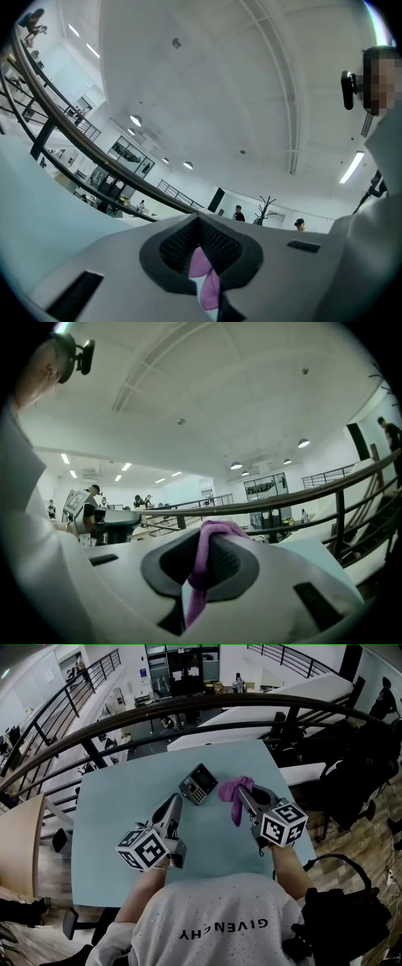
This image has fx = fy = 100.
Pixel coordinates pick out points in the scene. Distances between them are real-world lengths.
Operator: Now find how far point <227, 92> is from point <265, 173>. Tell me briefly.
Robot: Close to 10.9 feet.
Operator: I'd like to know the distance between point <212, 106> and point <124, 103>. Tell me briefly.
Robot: Best guess: 13.9 feet.
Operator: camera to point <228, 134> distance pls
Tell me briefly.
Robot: That's 11.2 feet.
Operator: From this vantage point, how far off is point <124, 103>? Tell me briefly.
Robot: It's about 12.4 feet away.
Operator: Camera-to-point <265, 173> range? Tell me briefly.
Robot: About 12.2 feet.
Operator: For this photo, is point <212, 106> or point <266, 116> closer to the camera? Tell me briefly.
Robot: Point <266, 116> is nearer.
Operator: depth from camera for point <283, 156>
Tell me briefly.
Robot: Roughly 9.5 feet from the viewpoint.
